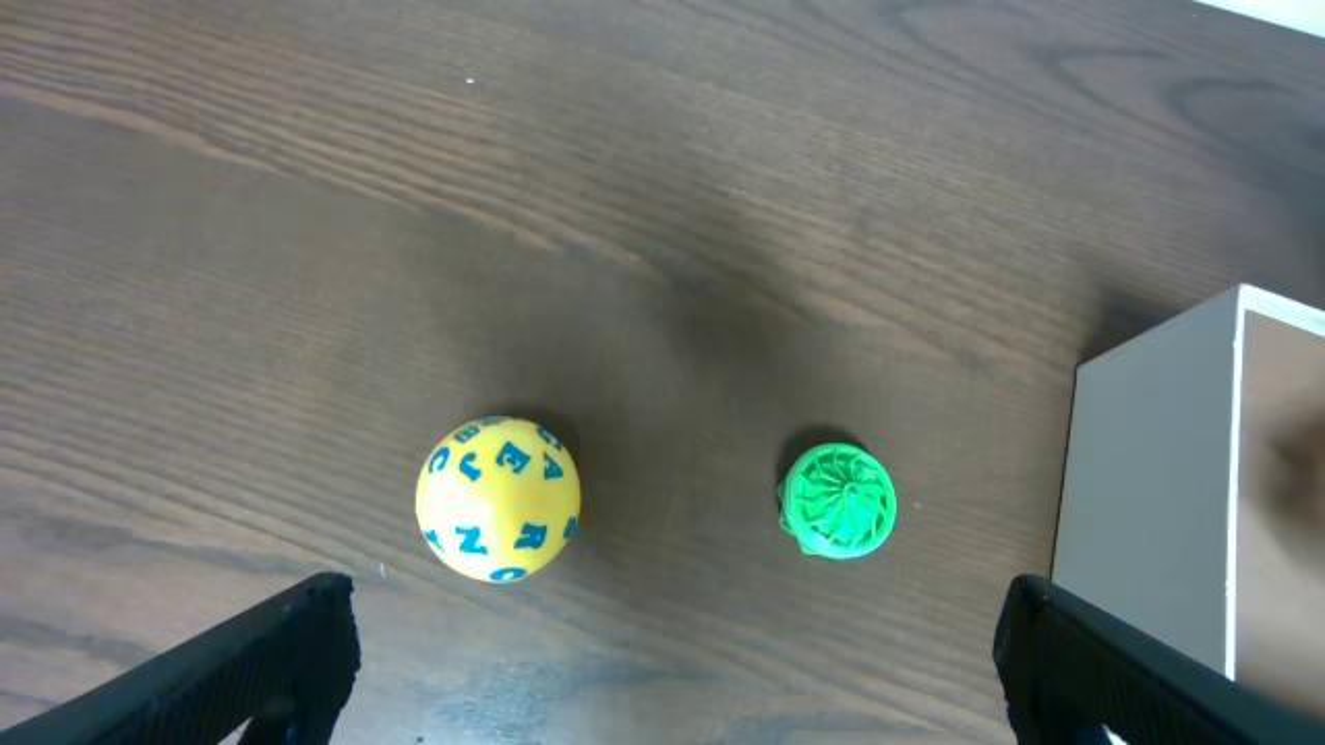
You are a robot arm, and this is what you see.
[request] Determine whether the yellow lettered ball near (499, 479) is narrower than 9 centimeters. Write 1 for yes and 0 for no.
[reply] 1
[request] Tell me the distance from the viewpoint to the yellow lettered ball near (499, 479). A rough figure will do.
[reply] The camera is 25 centimeters from the yellow lettered ball near (499, 479).
